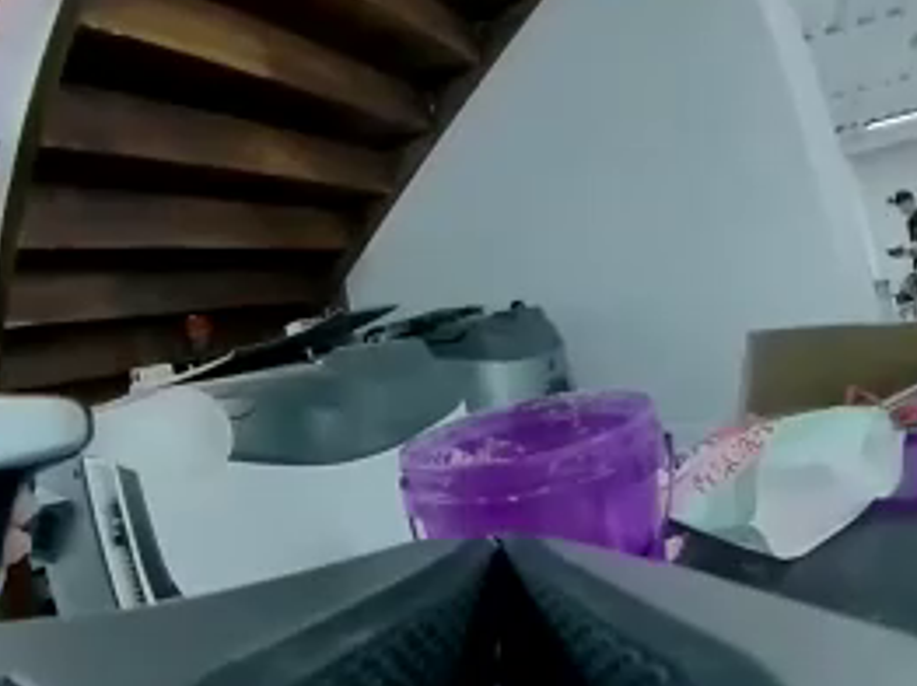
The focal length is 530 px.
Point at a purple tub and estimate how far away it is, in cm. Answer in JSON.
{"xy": [540, 467], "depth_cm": 25.4}
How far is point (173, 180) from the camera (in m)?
1.33
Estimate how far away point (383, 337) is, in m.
0.74
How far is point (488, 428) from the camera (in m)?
0.40
